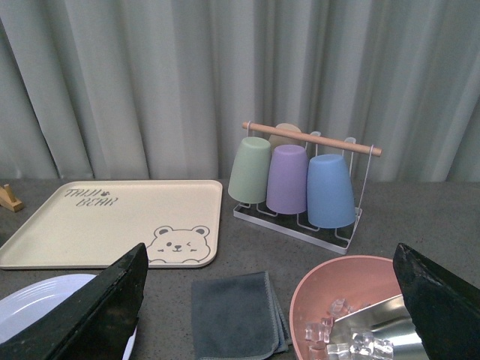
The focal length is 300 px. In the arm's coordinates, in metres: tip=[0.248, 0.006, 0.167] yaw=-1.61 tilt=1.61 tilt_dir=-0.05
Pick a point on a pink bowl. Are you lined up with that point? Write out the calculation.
Pink bowl: pixel (362, 279)
Where the gripper would land if lowered vertically: below the image
Gap right in the image ≈ 0.145 m
Gap up in the image ≈ 0.205 m
Image right, in the arm's axes = (cos(yaw), sin(yaw)) = (cos(-1.61), sin(-1.61)) = (-0.039, -0.999)
Image up, in the arm's axes = (-sin(yaw), cos(yaw)) = (0.999, -0.039)
Move = gap right · image right + gap up · image up = 0.145 · (-0.039, -0.999) + 0.205 · (0.999, -0.039) = (0.199, -0.153) m
New position = tip + move = (0.248, 0.006) + (0.199, -0.153) = (0.447, -0.147) m
Distance to move = √(0.199² + (-0.153)²) = 0.251 m
Lined up (within 0.02 m)? 0.251 ≥ 0.02, so no
